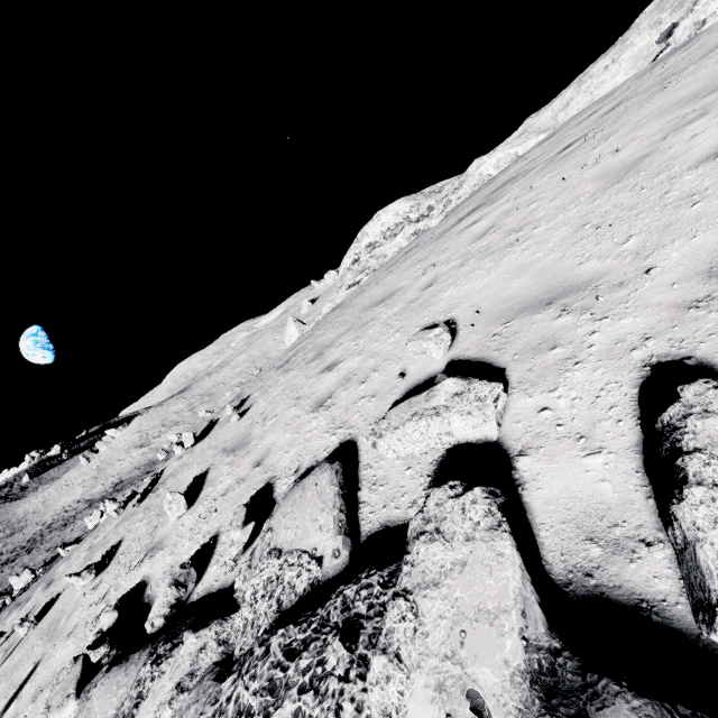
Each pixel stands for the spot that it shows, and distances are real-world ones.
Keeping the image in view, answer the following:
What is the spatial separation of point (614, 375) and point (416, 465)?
1772 mm

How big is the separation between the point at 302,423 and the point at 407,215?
446 inches

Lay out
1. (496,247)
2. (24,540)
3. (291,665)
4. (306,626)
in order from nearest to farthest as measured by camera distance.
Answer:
(291,665) < (306,626) < (496,247) < (24,540)

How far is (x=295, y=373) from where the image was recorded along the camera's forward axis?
7.88 m

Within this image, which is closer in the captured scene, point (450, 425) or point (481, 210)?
point (450, 425)

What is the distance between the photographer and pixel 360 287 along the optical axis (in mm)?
11234

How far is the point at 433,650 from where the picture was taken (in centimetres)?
175

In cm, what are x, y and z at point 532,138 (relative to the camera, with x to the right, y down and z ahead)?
(530, -674, 1098)

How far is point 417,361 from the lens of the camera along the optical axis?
4715 mm

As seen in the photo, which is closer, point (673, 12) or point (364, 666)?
point (364, 666)

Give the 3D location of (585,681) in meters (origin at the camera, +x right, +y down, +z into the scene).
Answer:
(0.97, 1.39, 1.55)

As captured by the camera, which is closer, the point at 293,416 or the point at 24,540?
the point at 293,416

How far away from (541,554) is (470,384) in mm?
1380

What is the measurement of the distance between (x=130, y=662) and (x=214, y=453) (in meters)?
4.07

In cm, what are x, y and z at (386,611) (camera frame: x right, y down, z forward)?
(16, 146, 207)

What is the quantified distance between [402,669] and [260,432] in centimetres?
529

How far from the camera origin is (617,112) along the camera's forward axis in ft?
22.5

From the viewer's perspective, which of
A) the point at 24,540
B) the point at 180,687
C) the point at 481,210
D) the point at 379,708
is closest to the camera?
the point at 379,708

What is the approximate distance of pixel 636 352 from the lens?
2.70 metres

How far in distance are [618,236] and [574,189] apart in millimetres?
2021

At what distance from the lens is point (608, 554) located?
1979 millimetres

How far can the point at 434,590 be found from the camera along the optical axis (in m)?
1.96

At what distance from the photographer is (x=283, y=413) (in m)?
6.58
